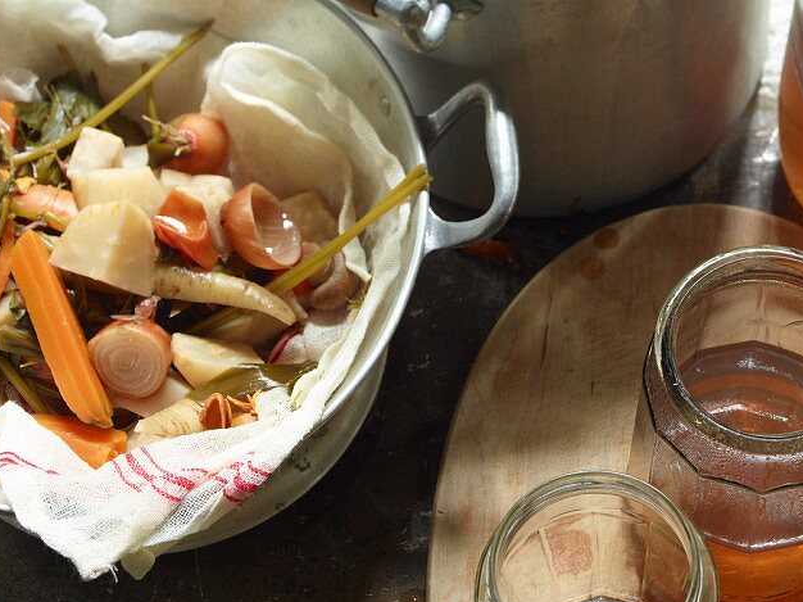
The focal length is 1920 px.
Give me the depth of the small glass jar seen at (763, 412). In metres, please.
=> 0.771 m
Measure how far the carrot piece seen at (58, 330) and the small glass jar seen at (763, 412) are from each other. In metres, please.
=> 0.281 m
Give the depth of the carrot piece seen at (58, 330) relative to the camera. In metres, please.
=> 0.749 m
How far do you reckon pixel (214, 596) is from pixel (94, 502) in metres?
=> 0.094 m
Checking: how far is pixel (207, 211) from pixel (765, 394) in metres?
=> 0.236 m
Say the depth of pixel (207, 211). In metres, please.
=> 0.771 m
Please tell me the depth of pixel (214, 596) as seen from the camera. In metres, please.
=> 0.799 m
